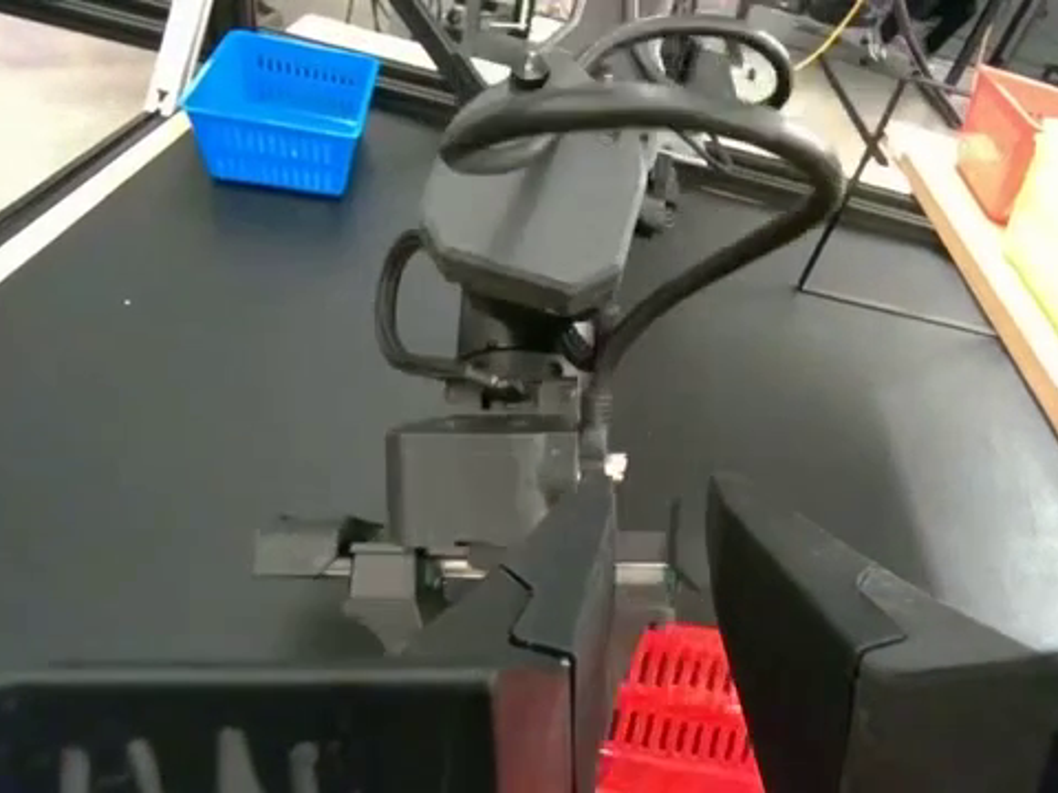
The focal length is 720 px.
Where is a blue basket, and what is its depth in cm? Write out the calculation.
Pixel: (283, 89)
Edge pixels: (187, 94), (359, 132)
Apparent span = √((359 − 187)² + (132 − 94)²) = 176 px
True span ≈ 13.7 cm
Distance = focal length × true span ÷ apparent span = 720 × 13.7 ÷ 176 = 56.0 cm
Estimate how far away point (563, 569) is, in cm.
7.4
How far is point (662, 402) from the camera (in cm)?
45.0
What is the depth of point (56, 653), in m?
0.262
